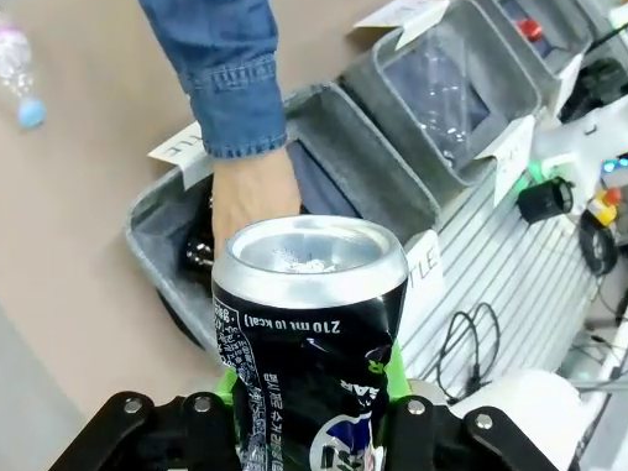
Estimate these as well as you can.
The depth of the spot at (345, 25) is sixty-four centimetres.
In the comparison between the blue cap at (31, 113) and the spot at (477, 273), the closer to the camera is the blue cap at (31, 113).
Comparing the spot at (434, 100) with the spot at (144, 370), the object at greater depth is the spot at (434, 100).
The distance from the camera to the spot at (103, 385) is forty-two centimetres.
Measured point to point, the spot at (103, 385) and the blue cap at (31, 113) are thirty-one centimetres apart.
